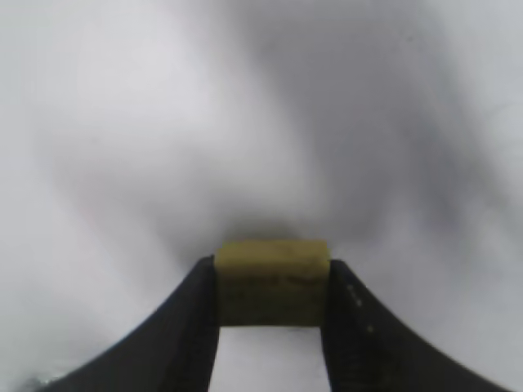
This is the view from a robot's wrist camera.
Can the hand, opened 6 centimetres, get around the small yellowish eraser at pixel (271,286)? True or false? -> True
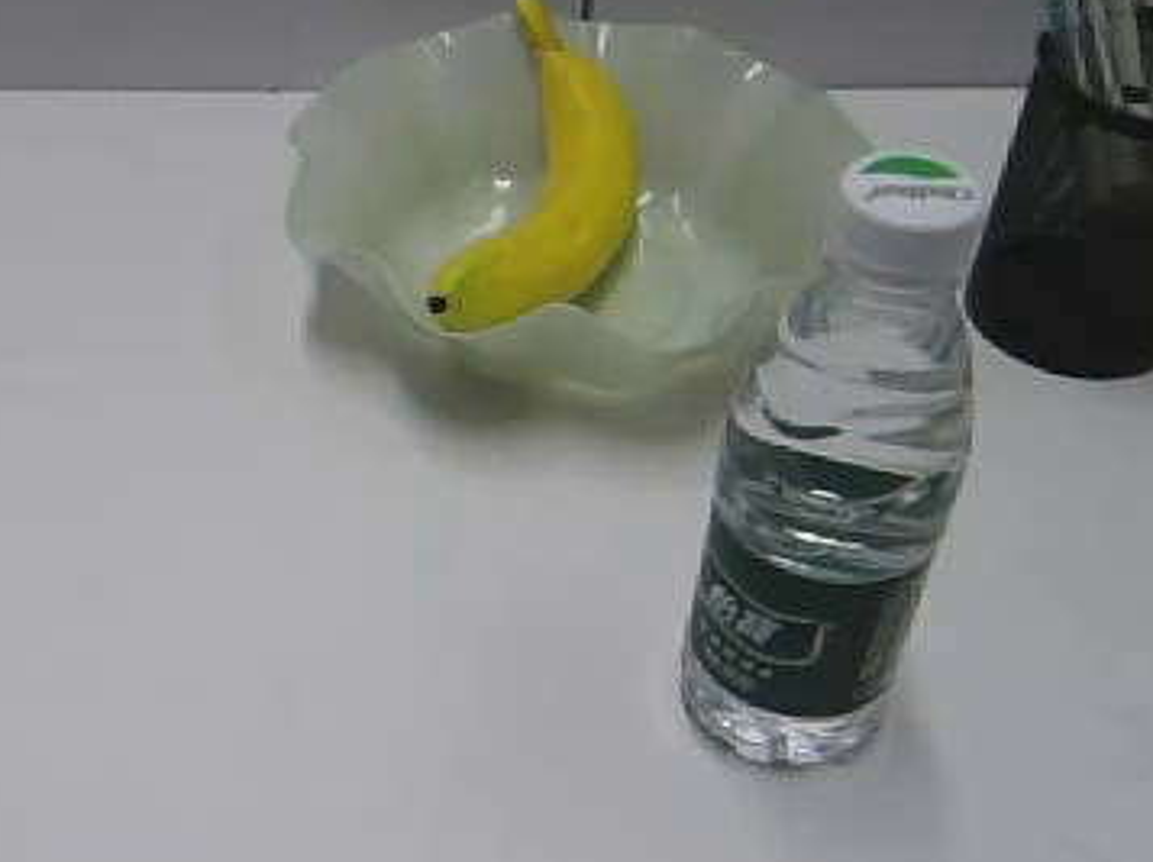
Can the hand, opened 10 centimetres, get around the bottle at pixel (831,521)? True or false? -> True
